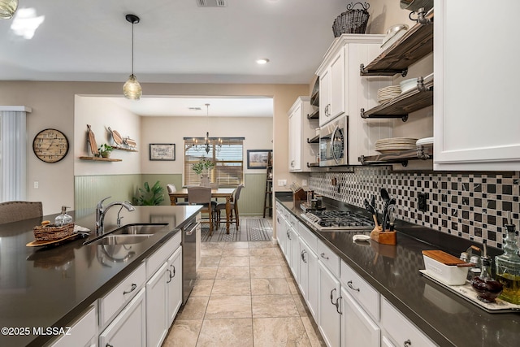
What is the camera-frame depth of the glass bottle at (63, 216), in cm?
159.3
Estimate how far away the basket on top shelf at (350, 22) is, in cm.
212.1
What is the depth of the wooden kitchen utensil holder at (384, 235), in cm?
158.5
